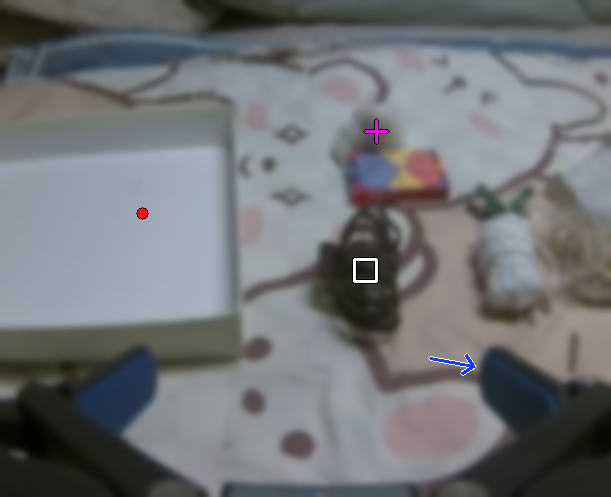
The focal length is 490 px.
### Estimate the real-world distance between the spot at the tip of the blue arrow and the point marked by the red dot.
roughly 32 cm

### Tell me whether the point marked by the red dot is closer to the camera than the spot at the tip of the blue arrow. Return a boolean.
False

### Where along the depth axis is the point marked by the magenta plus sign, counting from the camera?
47 cm from the camera.

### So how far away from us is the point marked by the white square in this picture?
34 cm, roughly.

